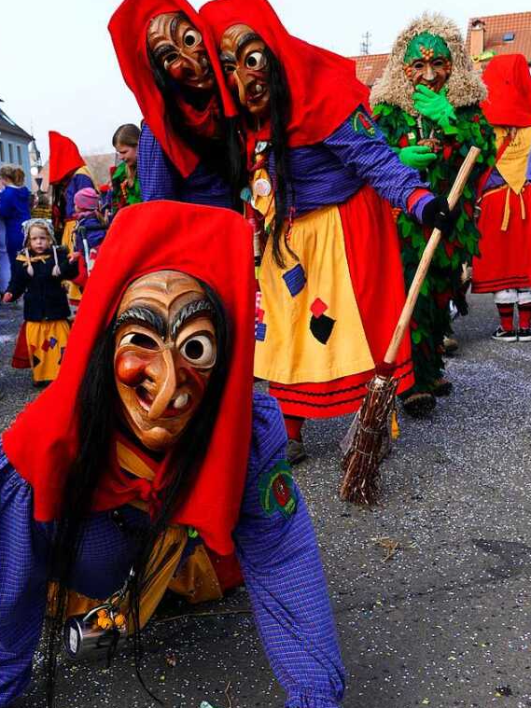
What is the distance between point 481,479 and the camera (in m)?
3.34

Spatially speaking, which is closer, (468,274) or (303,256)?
(303,256)

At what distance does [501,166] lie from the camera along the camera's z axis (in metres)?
5.91

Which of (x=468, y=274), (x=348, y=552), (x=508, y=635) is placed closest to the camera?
(x=508, y=635)

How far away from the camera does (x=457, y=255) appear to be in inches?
165

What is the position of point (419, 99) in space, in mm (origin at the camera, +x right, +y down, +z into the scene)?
(831, -1377, 3964)

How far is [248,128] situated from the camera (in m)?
3.03

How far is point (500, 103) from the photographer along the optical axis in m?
5.90

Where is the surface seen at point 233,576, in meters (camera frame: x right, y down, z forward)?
(-0.10, 0.71, 2.38)

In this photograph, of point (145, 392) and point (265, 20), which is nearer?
point (145, 392)

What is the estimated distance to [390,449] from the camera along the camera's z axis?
145 inches

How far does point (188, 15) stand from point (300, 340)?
139 cm

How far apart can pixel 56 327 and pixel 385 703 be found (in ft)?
13.8

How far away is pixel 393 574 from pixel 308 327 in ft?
3.62

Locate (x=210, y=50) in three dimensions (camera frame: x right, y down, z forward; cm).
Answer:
(-21, -116, 277)

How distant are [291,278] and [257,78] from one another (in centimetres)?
84

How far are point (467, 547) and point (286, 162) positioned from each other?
1.65 m

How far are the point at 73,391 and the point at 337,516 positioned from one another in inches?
70.0

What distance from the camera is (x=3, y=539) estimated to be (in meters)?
1.67

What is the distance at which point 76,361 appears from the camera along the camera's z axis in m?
1.46

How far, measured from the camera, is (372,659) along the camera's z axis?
2108 millimetres

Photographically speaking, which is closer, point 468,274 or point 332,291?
point 332,291

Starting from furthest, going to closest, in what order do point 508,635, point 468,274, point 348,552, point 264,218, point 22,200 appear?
point 22,200, point 468,274, point 264,218, point 348,552, point 508,635
